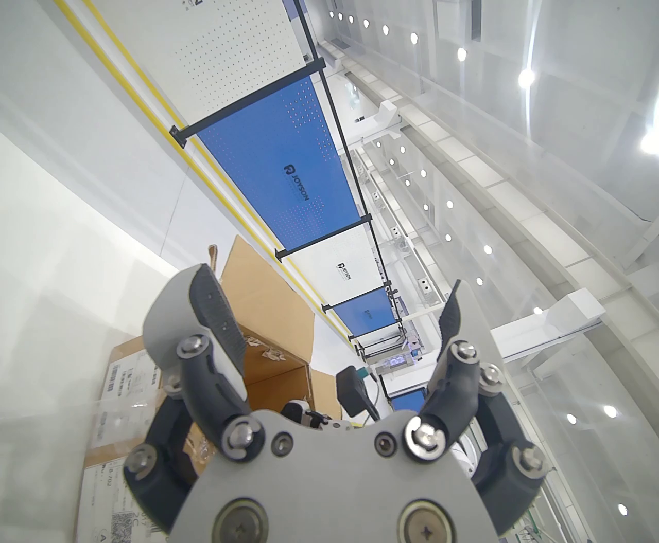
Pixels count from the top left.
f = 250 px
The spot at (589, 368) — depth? 498cm
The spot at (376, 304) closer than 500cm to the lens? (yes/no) Yes
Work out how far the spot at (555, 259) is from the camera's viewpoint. 525cm
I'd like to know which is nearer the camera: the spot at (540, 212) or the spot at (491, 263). The spot at (540, 212)
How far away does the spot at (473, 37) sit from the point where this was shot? 596cm
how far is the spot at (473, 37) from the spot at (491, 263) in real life 602cm
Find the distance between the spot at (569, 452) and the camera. 542cm
